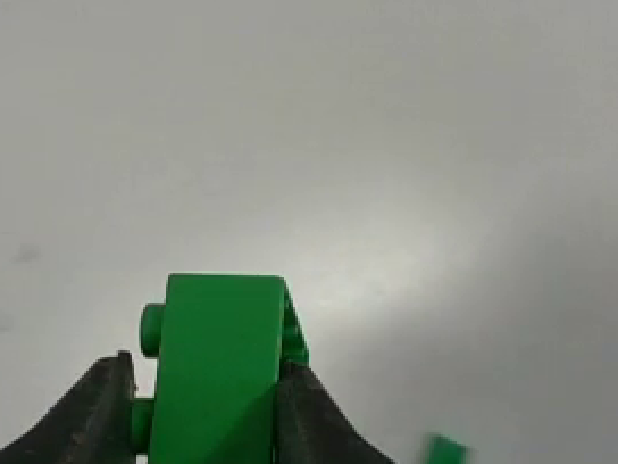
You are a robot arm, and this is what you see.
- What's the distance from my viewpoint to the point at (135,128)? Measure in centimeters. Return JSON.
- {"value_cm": 39.6}
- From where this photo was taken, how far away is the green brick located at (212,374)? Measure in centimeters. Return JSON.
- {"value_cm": 13.4}
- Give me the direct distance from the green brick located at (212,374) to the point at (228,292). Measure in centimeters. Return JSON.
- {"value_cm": 1.4}
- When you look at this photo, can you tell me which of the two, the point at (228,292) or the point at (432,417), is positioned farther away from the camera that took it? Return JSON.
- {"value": "point at (432,417)"}
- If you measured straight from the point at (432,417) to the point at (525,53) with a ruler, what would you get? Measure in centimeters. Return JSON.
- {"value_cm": 19.5}
